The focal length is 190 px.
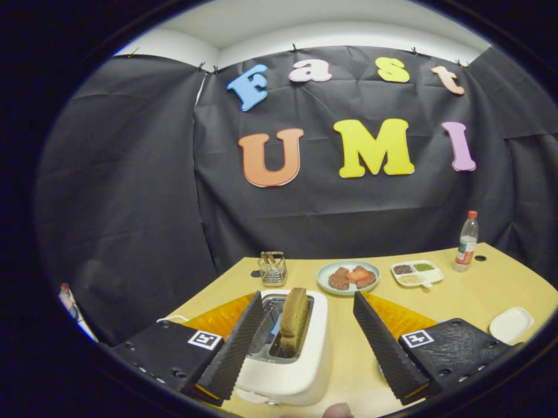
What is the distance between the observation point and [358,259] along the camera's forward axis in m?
0.68

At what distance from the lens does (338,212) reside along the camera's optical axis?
2.627 ft

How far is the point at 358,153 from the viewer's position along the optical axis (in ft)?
2.46

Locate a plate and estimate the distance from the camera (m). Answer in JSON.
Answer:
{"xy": [347, 277], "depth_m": 0.524}

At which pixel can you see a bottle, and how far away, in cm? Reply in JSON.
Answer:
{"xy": [467, 241], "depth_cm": 34.0}

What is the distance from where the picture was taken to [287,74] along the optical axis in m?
0.77

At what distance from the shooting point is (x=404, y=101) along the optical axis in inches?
24.25

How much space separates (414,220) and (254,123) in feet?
3.13

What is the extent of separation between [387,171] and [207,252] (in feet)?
3.27

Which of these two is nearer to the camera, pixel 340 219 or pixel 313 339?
pixel 313 339

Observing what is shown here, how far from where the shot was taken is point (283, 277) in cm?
57.8

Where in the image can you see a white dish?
(510, 324)

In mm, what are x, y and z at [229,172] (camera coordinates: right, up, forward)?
(-255, 210, 903)

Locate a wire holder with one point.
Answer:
[273,269]

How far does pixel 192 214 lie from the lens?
2.864 ft

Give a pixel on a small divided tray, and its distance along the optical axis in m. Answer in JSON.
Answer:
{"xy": [417, 273], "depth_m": 0.440}

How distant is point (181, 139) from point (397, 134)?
1.06 m

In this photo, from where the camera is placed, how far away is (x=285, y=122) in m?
0.83

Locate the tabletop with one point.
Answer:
(476, 293)

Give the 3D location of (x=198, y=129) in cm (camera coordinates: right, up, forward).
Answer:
(-46.2, 49.0, 86.1)

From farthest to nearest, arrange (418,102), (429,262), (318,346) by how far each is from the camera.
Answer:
(418,102), (429,262), (318,346)

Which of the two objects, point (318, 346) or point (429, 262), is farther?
point (429, 262)

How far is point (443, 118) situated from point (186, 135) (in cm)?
134.1
